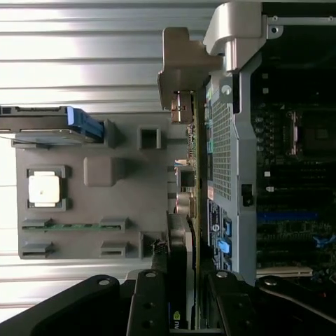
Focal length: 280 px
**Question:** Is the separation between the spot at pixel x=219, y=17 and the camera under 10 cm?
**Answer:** Nope.

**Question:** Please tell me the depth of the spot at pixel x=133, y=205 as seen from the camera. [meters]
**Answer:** Somewhere near 0.405 m.

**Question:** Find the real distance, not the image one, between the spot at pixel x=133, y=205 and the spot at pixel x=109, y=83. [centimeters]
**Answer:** That's roughly 18.3 cm.

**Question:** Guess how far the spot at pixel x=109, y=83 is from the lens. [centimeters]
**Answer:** About 40.5 cm.

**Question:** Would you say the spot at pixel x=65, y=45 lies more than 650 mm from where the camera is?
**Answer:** Nope.

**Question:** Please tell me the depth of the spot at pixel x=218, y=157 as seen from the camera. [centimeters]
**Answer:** Maybe 32.2 cm.

